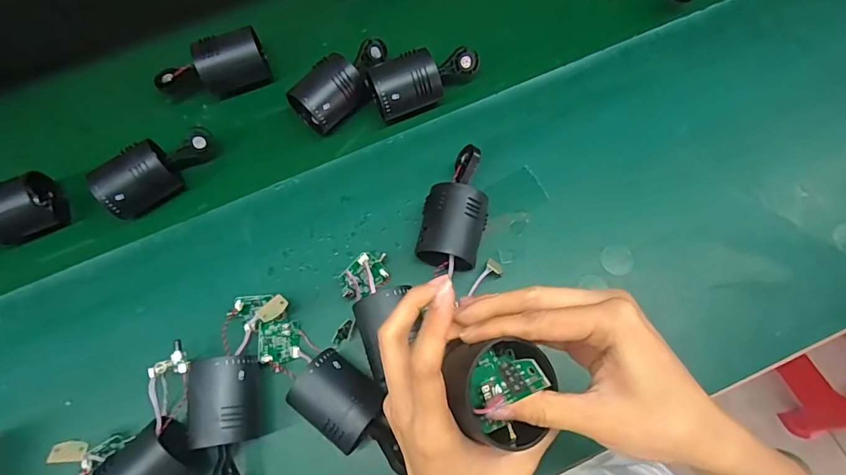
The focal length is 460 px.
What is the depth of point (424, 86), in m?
0.455
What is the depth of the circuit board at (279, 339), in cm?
40.3
